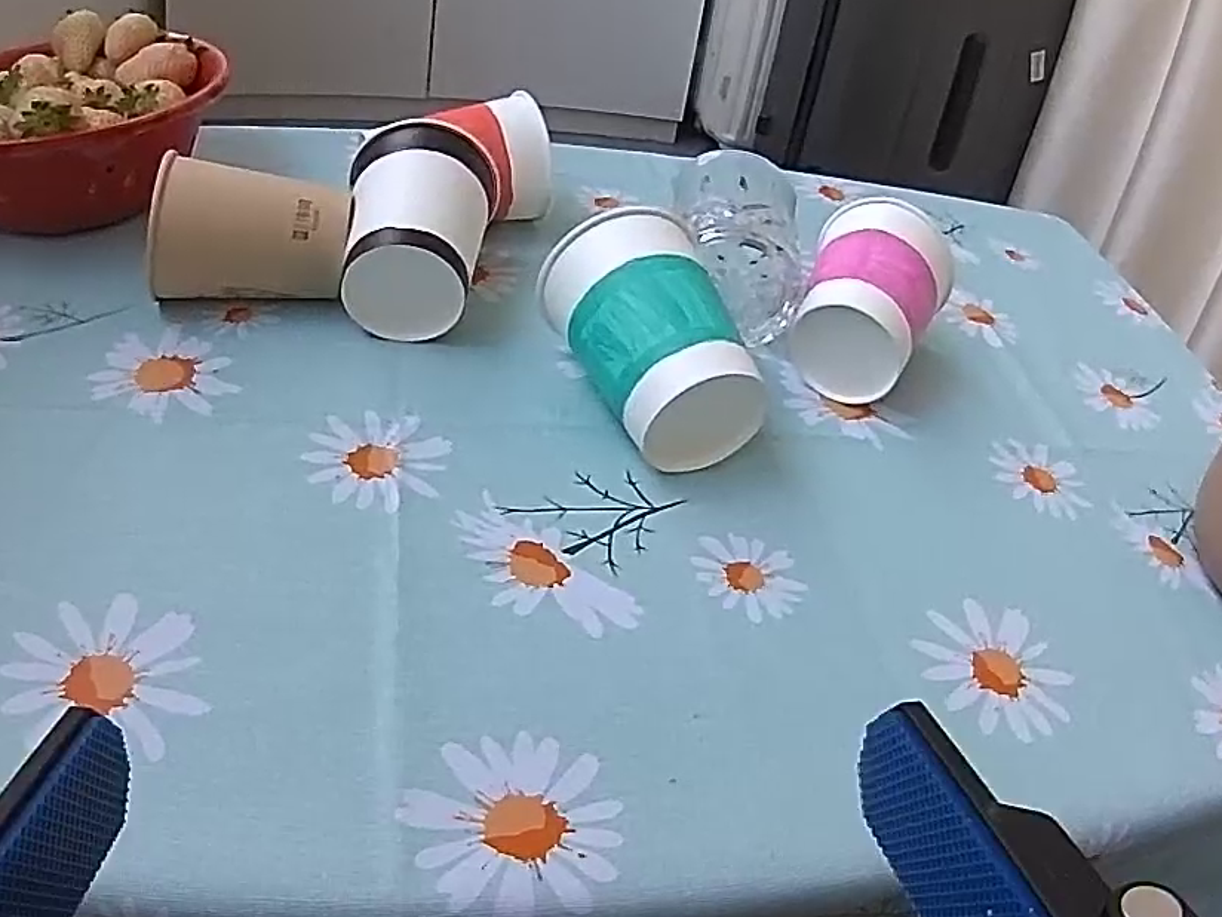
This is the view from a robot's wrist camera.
Input: If a robot used the teal-sleeved cup at (x=623, y=288)'s position as its estimate of where the brown paper cup at (x=227, y=229) is, which way would that estimate be off in the image, left or right?
Options: left | right
Output: right
Input: If the brown paper cup at (x=227, y=229) were spun around to face directly toward the teal-sleeved cup at (x=623, y=288), which side of the picture would it be facing, left or right?
Options: right | left
Output: right
